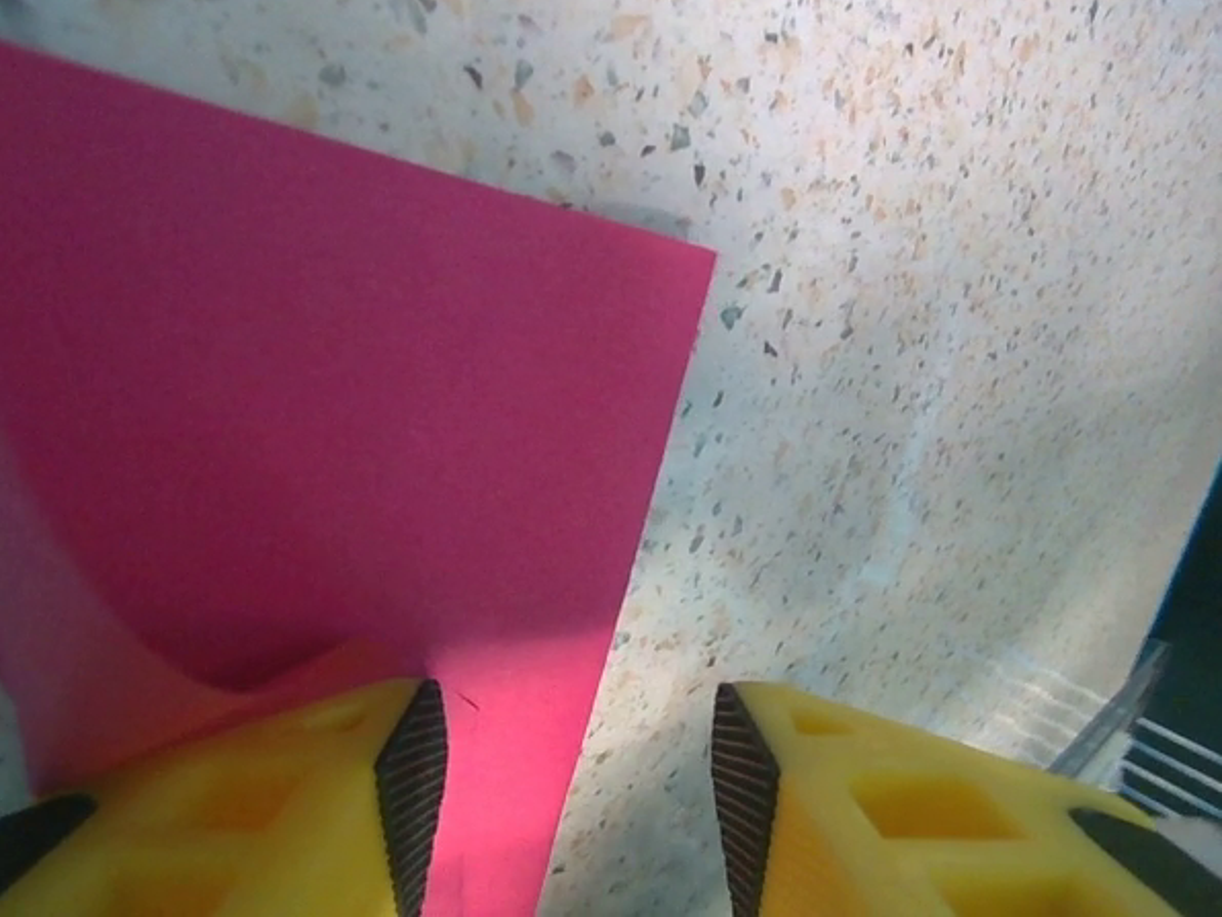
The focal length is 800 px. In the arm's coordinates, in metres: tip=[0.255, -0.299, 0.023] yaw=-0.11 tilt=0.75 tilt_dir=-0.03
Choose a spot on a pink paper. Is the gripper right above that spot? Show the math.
Pink paper: pixel (281, 386)
Going straight down, the gripper lands at: (518, 670)
Error right in the image ≈ -0.024 m
Error up in the image ≈ 0.045 m
Image right, in the arm's axes = (cos(yaw), sin(yaw)) = (cos(-0.11), sin(-0.11)) = (0.994, -0.110)
Image up, in the arm's axes = (-sin(yaw), cos(yaw)) = (0.110, 0.994)
Move = error right × image right + error up × image up = -0.024 × (0.994, -0.110) + 0.045 × (0.110, 0.994) = (-0.019, 0.047) m
Goal = tip + move = (0.255, -0.299) + (-0.019, 0.047) = (0.236, -0.252) m
Length of the move = √((-0.019)² + 0.047²) = 0.051 m
Lined up (within 0.02 m)? 0.051 ≥ 0.02, so no
